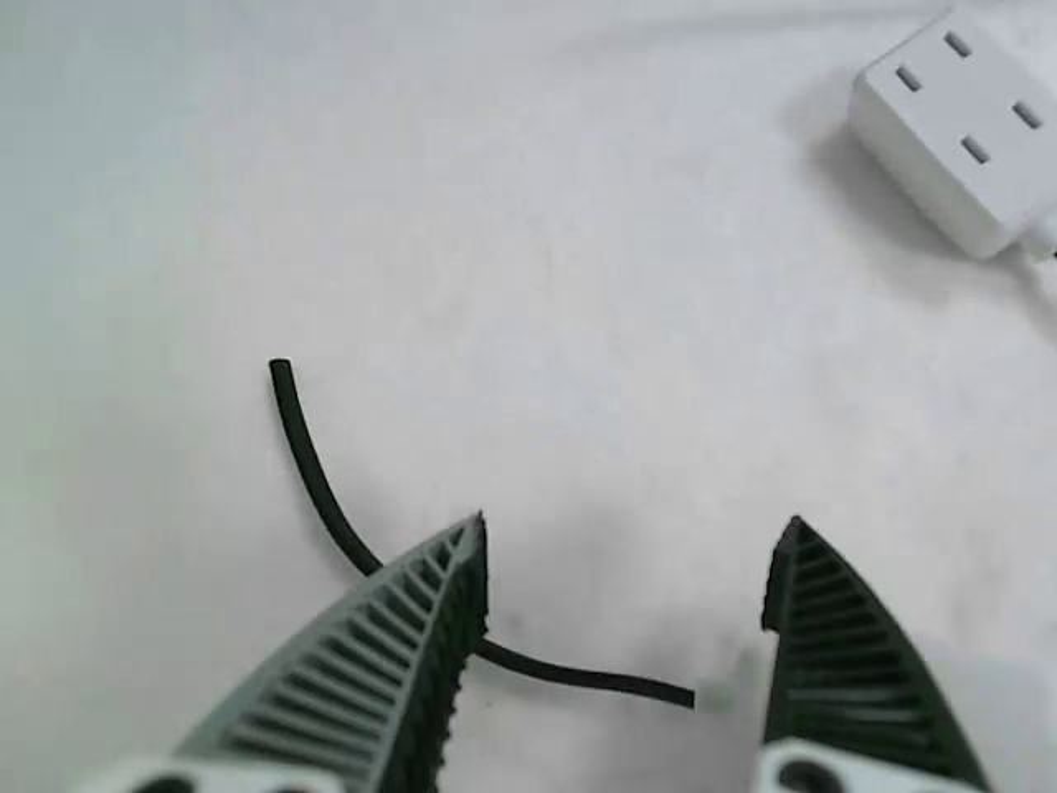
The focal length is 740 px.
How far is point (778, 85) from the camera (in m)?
0.198
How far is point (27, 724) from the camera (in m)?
0.169
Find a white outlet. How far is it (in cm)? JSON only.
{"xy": [966, 124], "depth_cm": 16.2}
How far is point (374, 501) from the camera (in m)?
0.176
